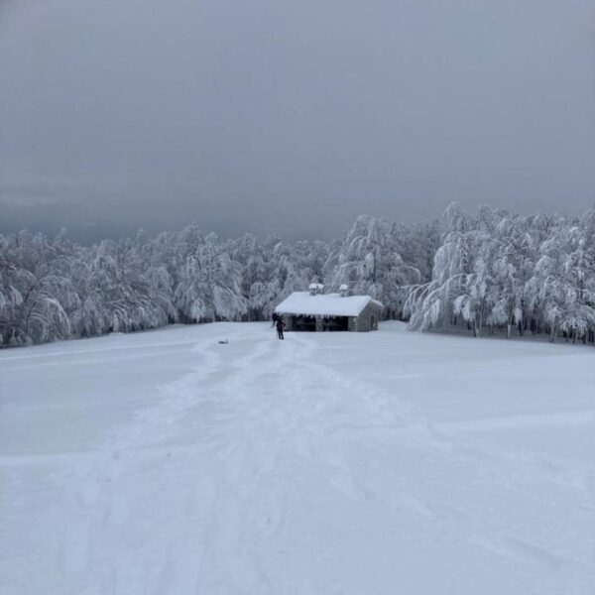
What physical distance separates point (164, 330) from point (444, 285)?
78.9 ft

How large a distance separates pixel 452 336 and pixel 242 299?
83.6ft

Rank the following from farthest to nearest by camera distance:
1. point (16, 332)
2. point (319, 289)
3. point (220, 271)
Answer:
point (220, 271) → point (319, 289) → point (16, 332)

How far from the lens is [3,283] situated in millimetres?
30703

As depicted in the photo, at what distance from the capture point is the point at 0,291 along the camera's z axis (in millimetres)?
29906

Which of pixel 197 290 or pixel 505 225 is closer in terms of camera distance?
pixel 505 225

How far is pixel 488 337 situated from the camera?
119 ft

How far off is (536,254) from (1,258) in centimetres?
3947

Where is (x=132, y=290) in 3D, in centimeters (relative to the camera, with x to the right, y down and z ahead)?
(-1605, -72, 4512)

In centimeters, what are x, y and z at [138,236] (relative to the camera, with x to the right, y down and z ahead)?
(-2186, -838, 6378)

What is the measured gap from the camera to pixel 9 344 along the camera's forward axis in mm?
33844

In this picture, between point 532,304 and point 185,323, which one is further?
point 185,323

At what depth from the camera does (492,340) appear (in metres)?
31.1

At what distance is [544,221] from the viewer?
43031 millimetres

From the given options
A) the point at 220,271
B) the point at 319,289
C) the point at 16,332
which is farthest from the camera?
the point at 220,271

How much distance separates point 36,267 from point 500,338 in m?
37.7

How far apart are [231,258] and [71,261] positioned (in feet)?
66.5

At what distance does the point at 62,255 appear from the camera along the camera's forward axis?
45375mm

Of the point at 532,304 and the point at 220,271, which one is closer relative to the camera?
the point at 532,304

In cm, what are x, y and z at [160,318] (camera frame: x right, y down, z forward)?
(-1403, 218, 4744)

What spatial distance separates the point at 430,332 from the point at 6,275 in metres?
31.6

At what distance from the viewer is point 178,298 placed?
5159cm

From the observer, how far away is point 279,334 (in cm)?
2875
